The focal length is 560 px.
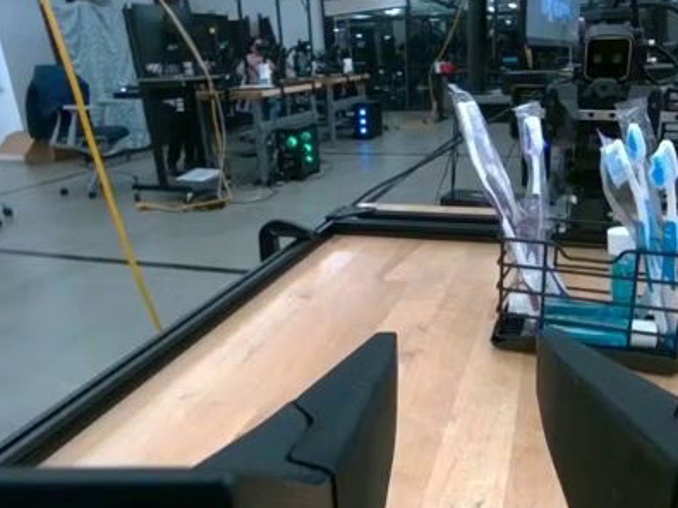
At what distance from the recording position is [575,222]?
699 mm

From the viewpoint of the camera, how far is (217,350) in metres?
0.522

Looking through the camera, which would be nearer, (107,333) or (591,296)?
(591,296)

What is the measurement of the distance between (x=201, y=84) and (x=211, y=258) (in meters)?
1.976

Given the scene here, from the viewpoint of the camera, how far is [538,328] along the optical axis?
0.459 meters

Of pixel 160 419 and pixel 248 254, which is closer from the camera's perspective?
pixel 160 419

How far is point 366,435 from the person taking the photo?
73mm

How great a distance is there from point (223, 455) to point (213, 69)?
16.634ft

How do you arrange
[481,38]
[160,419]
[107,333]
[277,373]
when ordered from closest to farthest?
[160,419]
[277,373]
[481,38]
[107,333]

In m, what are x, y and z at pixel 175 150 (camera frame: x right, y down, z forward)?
(-1.342, -0.869, 4.853)

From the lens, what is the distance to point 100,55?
5385 millimetres

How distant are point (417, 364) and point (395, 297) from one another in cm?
13.9

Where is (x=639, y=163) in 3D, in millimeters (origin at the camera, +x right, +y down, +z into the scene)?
(220, -66, 382)

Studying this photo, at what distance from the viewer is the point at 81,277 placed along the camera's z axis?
3273 millimetres

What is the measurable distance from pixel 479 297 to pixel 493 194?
0.154 m

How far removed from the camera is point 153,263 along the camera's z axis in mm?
3361

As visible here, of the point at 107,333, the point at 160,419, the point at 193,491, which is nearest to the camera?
the point at 193,491

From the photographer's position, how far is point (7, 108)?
5398 millimetres

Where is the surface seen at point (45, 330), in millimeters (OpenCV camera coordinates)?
(-1296, 341, 2656)

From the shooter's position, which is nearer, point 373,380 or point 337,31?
point 373,380

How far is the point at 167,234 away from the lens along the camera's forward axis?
153.68 inches

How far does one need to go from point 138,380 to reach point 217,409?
8.6 cm

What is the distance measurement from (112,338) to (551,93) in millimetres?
2369
